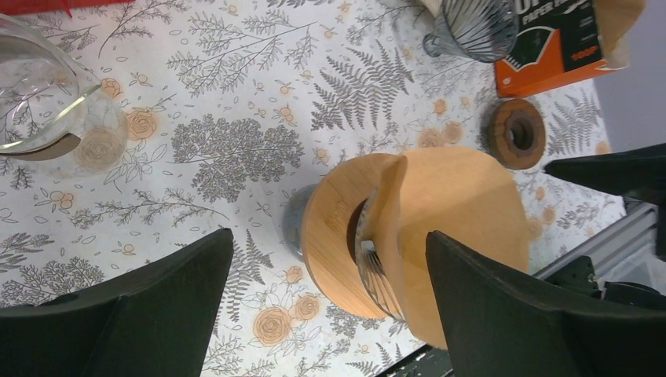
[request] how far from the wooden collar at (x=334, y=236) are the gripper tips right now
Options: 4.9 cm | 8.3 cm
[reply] 8.3 cm
